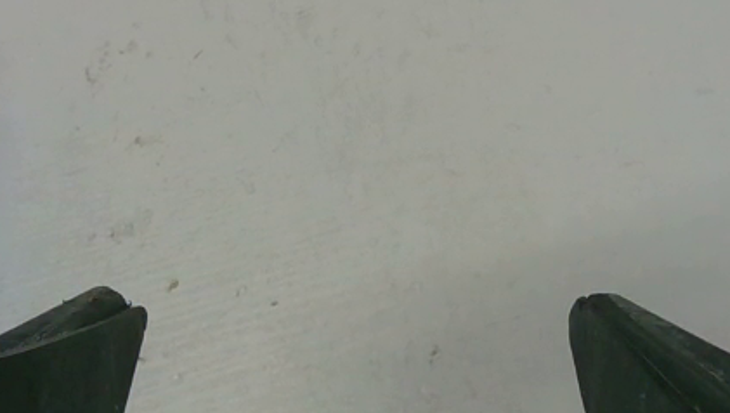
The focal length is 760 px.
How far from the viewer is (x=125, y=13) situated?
1.218 ft

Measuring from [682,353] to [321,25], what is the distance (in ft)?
0.89

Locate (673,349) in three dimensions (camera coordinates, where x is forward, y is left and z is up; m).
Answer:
(0.108, -0.044, -0.021)

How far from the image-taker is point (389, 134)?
1.022ft

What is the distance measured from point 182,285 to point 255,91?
3.70 inches

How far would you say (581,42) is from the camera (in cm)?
31.8

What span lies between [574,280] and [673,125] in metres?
0.08

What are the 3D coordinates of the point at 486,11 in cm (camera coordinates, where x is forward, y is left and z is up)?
(33.5, -5.4, 8.6)

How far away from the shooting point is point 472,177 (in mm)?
295

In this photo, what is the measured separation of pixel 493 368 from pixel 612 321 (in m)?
0.14

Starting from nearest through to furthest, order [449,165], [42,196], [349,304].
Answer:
[349,304] < [449,165] < [42,196]

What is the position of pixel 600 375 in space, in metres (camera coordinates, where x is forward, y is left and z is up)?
(0.134, -0.042, -0.030)

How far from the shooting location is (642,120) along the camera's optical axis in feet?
0.97

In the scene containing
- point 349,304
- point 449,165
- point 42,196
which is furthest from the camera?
point 42,196

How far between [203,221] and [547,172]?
138 millimetres

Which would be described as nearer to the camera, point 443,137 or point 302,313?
point 302,313

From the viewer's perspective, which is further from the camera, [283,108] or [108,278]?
[283,108]

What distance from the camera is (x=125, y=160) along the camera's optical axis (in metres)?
0.33

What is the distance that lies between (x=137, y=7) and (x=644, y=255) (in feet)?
0.86

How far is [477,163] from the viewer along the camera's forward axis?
0.30m

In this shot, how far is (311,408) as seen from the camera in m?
0.26

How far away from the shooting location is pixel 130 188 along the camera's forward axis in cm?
32.0
